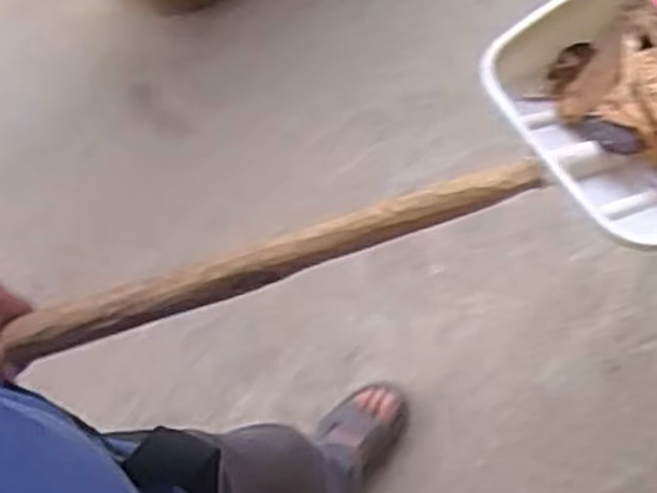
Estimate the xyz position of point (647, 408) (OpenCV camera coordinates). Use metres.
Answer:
(0.511, 0.263, 1.319)

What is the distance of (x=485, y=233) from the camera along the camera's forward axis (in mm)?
1441

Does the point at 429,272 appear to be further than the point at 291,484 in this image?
Yes

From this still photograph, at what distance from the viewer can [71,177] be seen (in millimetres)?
1709

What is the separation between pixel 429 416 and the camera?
138.4 centimetres

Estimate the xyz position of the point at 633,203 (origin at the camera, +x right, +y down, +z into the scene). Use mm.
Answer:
(351, -48, 934)

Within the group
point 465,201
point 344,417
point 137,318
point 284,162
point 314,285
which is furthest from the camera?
point 284,162

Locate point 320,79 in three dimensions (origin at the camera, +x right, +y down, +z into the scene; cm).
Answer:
(-1.4, -32.5, 164.9)

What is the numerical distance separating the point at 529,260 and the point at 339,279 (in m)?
0.33

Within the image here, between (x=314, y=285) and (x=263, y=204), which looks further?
(x=263, y=204)

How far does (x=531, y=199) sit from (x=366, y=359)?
0.39 m

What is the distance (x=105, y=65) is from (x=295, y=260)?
1120 mm

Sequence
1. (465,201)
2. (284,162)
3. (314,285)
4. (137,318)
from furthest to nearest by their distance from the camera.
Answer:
(284,162), (314,285), (465,201), (137,318)

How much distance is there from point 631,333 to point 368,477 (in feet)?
1.59

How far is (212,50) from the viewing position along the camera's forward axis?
1702 mm

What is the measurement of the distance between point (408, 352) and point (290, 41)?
26.52 inches

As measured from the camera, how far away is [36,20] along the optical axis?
1.76 metres

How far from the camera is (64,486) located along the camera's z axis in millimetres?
369

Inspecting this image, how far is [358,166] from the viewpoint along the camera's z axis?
1.63 metres

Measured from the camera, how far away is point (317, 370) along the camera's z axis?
1.44 meters

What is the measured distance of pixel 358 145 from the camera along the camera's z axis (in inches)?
63.87

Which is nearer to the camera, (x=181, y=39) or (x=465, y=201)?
(x=465, y=201)

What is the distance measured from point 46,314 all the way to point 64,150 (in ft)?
3.67
